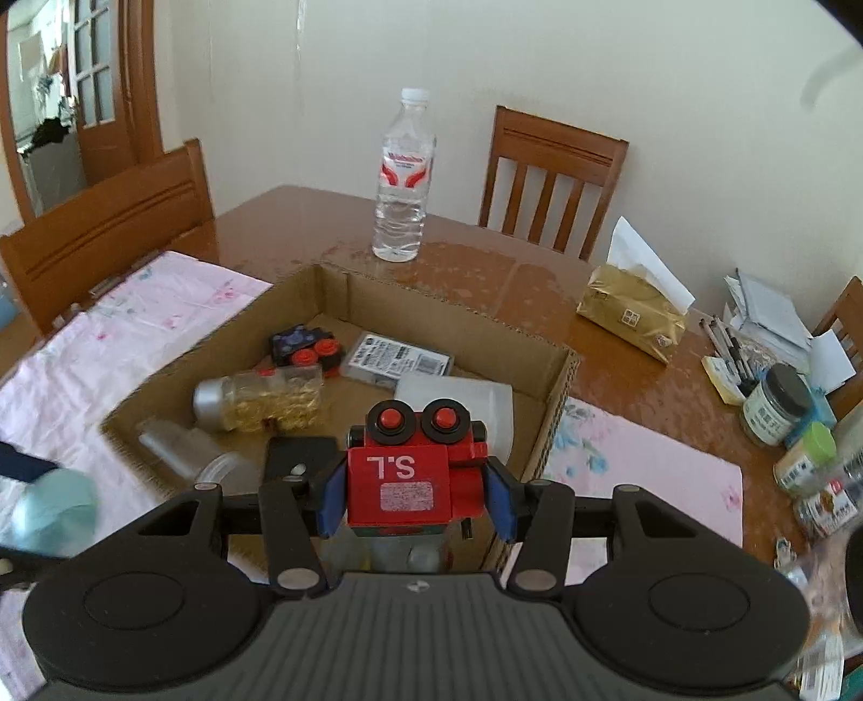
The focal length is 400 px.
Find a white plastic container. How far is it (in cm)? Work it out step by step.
Pixel: (486, 400)
Edge pixels: (420, 373), (513, 428)
Size in pixels = sqrt((513 - 420)^2 + (428 - 373)^2) = 108 px
True size ≈ 7.8 cm
Distance = focal length * true size / size in pixels = 400 * 7.8 / 108 = 28.9 cm
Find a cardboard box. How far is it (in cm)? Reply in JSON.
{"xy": [346, 302], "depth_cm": 37.5}
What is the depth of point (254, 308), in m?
0.310
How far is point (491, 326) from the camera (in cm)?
32.2
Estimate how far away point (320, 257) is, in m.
0.501
